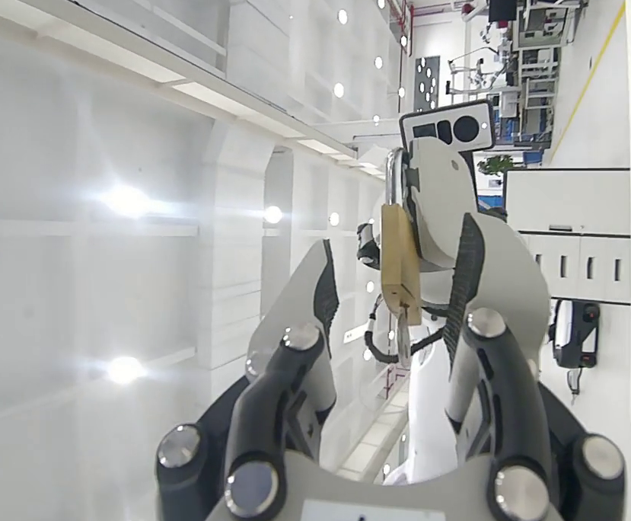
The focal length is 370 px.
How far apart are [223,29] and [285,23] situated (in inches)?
29.86

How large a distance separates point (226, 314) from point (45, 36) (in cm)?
274.2

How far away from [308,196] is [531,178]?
3402 millimetres

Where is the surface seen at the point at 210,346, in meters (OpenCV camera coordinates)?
(-1.056, 0.866, 3.917)

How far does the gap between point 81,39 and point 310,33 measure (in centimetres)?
289.4

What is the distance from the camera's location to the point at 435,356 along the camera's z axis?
340mm

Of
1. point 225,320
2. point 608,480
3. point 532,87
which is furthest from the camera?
point 532,87

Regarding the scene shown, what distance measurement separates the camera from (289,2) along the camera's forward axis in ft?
13.118

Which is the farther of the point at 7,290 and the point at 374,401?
the point at 374,401

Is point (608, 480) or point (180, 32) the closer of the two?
point (608, 480)

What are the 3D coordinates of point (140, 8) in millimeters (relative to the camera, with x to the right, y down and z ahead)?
(-1443, -2064, 3006)

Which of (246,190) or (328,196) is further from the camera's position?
(328,196)

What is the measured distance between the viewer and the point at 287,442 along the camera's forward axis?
0.073 m

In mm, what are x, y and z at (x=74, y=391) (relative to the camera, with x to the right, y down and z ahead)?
(-1846, 1002, 3017)

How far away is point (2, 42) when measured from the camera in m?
2.356

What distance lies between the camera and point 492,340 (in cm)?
7.9

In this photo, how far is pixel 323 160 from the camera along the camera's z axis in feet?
16.826

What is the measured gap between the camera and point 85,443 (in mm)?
3129

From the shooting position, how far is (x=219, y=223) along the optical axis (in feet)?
12.753

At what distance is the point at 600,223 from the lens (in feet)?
5.678

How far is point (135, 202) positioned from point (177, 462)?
11.740 feet

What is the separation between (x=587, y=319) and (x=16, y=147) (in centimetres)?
439.1

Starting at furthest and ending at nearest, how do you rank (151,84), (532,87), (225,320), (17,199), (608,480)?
1. (532,87)
2. (225,320)
3. (151,84)
4. (17,199)
5. (608,480)
